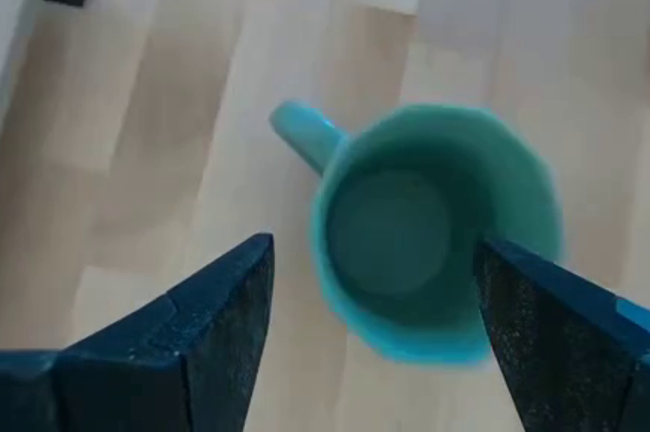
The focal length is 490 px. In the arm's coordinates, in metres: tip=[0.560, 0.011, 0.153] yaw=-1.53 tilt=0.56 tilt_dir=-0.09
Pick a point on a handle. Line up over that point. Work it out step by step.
Handle: at (300, 134)
Where the gripper would land: (325, 262)
Gap right in the image ~ -0.015 m
Gap up in the image ~ 0.046 m
Image right, in the arm's axes = (cos(yaw), sin(yaw)) = (cos(-1.53), sin(-1.53)) = (0.041, -0.999)
Image up, in the arm's axes = (-sin(yaw), cos(yaw)) = (0.999, 0.041)
Move = gap right * image right + gap up * image up = -0.015 * (0.041, -0.999) + 0.046 * (0.999, 0.041) = (0.045, 0.017) m
Target = tip + move = (0.560, 0.011) + (0.045, 0.017) = (0.605, 0.028) m
Distance to move = sqrt(0.045**2 + 0.017**2) = 0.048 m
Lined up before moving (within 0.02 m)? 0.048 >= 0.02, so no
